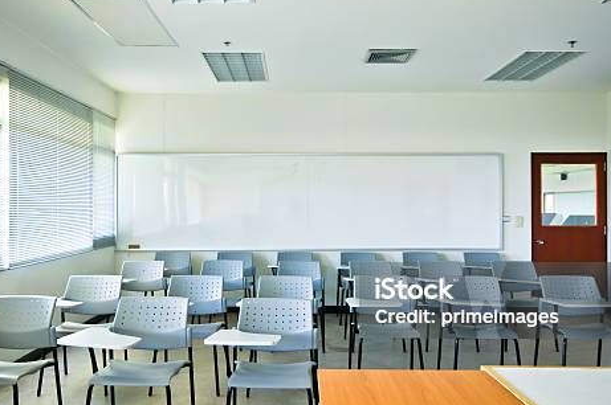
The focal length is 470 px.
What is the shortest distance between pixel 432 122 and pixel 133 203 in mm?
4473

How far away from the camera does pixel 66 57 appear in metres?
5.14

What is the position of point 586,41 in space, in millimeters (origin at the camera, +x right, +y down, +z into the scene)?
(2781, -1596, 4804)

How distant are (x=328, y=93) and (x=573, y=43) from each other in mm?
3056

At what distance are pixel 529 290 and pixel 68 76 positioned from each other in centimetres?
575

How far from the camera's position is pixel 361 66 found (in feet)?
18.2

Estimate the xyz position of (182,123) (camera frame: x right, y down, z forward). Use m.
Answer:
(-1.79, -1.14, 6.74)

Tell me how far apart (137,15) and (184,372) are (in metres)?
3.15

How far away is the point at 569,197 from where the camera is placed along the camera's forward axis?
7.02 metres

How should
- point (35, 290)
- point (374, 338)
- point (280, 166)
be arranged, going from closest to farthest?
point (374, 338)
point (35, 290)
point (280, 166)

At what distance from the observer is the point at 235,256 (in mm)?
6376

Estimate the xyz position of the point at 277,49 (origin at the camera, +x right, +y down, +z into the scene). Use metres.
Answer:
(-0.30, -1.60, 4.94)

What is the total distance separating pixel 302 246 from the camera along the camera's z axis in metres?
6.73

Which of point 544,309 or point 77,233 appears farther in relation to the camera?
point 77,233

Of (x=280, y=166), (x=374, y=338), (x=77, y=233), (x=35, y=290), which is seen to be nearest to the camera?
(x=374, y=338)

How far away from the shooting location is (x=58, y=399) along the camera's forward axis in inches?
121

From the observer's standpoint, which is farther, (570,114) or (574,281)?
(570,114)

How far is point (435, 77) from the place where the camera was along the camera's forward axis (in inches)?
238

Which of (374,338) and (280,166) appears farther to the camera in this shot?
(280,166)

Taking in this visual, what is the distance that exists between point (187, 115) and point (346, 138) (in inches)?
91.4

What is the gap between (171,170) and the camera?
666 centimetres

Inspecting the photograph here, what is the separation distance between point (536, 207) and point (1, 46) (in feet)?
22.5

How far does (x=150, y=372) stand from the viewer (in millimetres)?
2886
